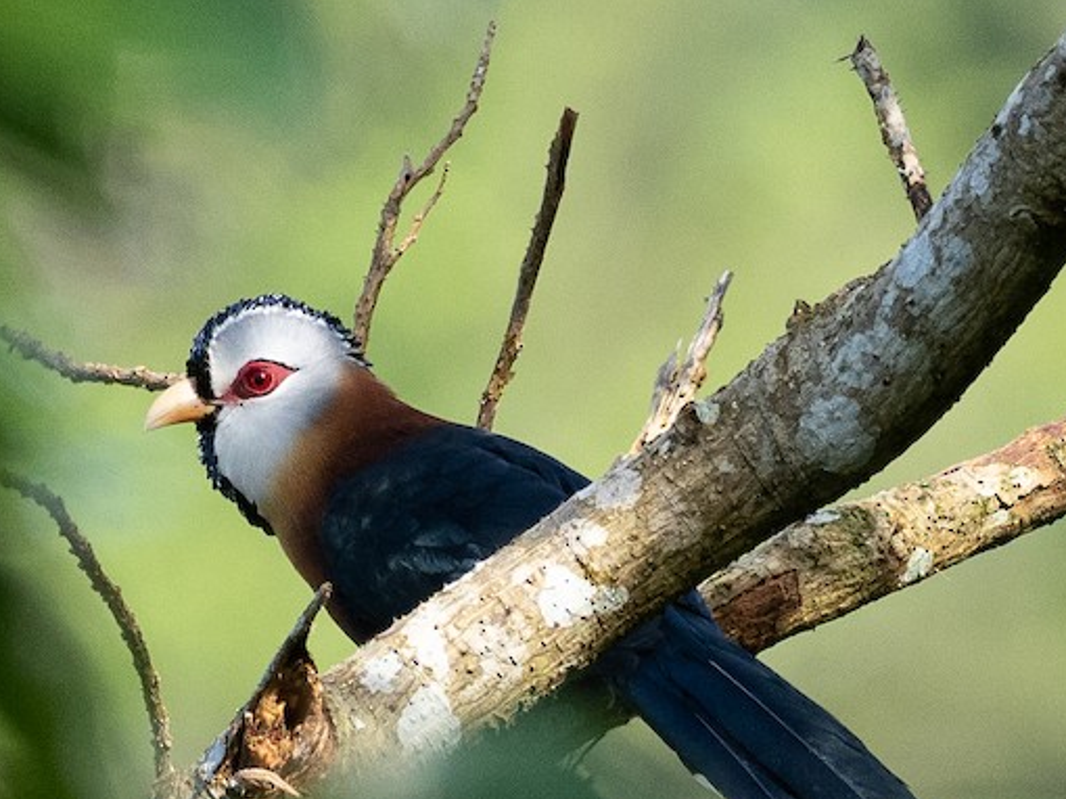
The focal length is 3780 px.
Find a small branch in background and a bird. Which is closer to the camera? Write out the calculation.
Small branch in background: at (402, 193), depth ≈ 154.1 cm
Bird: at (460, 511), depth ≈ 170.7 cm
Compare the depths: 154.1 < 170.7
Closer to the camera: small branch in background
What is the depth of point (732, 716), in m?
1.527
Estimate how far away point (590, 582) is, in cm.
126.7
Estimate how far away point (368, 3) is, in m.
0.734
